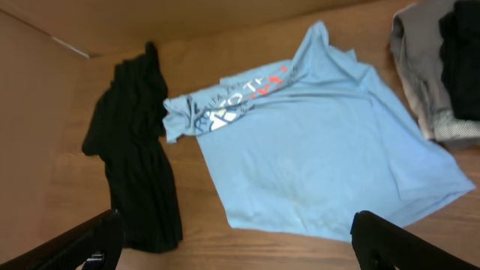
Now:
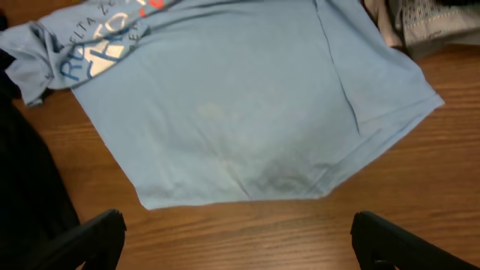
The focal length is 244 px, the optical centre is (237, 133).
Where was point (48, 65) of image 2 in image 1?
[189, 120]
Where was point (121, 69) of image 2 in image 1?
[231, 128]
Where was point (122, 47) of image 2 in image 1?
[235, 115]
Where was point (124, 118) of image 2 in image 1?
[227, 161]
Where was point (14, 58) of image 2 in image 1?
[168, 113]
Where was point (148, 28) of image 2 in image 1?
[254, 105]
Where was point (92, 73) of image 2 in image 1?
[212, 128]
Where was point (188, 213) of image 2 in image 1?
[260, 236]
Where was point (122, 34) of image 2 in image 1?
[236, 106]
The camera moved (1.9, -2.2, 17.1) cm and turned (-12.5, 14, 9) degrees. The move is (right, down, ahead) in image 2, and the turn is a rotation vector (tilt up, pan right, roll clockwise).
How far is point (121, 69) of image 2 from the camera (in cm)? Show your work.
Same point in image 1: (231, 128)
Lens distortion: small
Without the rotation = (231, 128) rotated by (12.5, -14, -9) degrees = (164, 78)
Parallax in x = 164 - 121 = 43 px
Pixels from centre = 164 - 237 = -73 px
Depth = (focal length * move right - pixels from centre * move ahead) / parallax = (244 * 1.9 - (-73) * 17.1) / 43 = (463.6 - (-1248.3)) / 43 = 1711.9 / 43 = 39.8 cm
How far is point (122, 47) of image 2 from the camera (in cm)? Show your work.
Same point in image 1: (235, 115)
Lens distortion: small
Without the rotation = (235, 115) rotated by (12.5, -14, -9) degrees = (165, 64)
Parallax in x = 165 - 122 = 43 px
Pixels from centre = 165 - 237 = -72 px
Depth = (focal length * move right - pixels from centre * move ahead) / parallax = (244 * 1.9 - (-72) * 17.1) / 43 = (463.6 - (-1231.2)) / 43 = 1694.8 / 43 = 39.4 cm
